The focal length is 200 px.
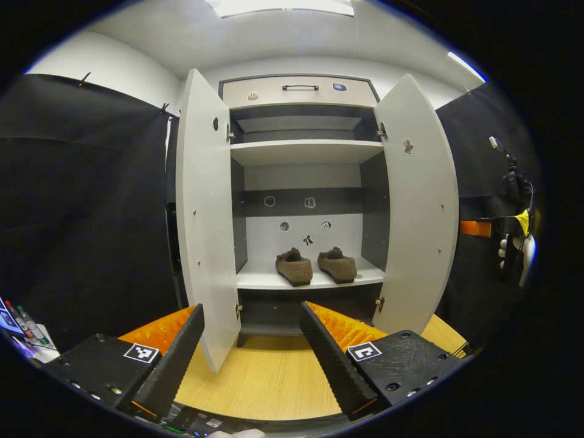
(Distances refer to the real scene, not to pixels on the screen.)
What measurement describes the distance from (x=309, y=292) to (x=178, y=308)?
94.4 centimetres

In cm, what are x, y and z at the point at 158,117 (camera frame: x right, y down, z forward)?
(-81.4, -75.7, 86.3)

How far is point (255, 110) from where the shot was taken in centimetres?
55.0

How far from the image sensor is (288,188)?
0.807 meters

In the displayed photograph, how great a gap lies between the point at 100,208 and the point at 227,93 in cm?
80.9

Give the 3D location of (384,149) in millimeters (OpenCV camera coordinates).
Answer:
(303, -246, 535)

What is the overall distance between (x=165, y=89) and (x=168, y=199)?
1.439m

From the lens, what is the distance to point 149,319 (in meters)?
0.777

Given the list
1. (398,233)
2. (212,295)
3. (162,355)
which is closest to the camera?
(162,355)

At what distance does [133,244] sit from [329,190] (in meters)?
1.036

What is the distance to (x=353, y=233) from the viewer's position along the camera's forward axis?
0.832 m

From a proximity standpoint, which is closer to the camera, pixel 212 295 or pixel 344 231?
pixel 212 295

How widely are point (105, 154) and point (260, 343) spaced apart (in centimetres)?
119.0

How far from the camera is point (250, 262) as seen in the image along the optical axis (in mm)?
771

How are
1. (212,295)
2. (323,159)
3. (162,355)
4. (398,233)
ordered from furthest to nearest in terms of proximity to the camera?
(323,159) > (398,233) > (212,295) > (162,355)

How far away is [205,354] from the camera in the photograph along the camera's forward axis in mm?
289

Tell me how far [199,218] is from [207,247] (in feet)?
0.236

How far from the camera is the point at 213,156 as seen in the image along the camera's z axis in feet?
1.290

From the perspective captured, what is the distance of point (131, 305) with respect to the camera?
685mm

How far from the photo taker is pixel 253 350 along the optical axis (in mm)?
539

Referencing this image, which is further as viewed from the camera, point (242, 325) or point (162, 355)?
point (242, 325)

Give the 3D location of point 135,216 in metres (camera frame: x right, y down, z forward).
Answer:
(-0.824, -0.019, 0.787)

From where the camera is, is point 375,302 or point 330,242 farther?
point 330,242
